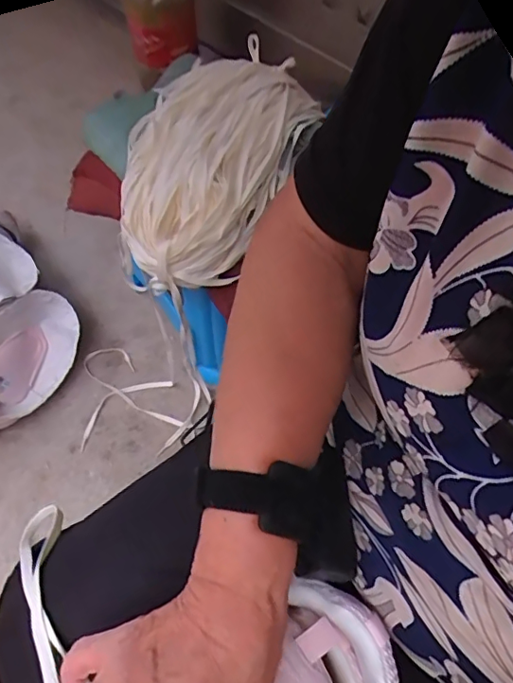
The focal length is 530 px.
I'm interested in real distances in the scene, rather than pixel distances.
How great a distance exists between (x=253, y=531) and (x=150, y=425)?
61.1 cm

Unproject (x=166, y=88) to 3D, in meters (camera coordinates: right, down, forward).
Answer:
(-0.124, -0.346, 0.723)

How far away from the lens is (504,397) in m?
0.22

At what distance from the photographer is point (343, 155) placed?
0.27 metres

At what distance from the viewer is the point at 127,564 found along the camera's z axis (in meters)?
0.36

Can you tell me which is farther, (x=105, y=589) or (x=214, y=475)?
(x=105, y=589)

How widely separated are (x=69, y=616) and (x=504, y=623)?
256 mm

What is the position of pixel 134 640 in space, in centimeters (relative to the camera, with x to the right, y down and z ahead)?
(-6.1, 15.1, 26.6)

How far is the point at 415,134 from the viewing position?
222 millimetres

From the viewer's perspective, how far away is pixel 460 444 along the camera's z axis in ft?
0.80

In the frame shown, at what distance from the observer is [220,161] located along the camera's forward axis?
627 millimetres

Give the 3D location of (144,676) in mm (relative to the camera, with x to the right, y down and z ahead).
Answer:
(-52, 156, 245)

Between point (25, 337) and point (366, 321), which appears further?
point (25, 337)

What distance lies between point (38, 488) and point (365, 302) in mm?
695

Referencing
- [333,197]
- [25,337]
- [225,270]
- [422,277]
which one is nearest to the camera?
[422,277]

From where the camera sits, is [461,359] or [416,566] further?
[416,566]

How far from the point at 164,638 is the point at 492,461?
177 mm

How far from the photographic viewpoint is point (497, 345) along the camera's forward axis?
216mm

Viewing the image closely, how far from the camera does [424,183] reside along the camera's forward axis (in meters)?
0.23

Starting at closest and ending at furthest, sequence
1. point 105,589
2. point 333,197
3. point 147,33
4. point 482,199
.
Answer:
point 482,199 → point 333,197 → point 105,589 → point 147,33

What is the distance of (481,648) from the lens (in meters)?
0.28

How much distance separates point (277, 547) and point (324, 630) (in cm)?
8.3

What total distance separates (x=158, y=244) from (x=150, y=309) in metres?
0.43
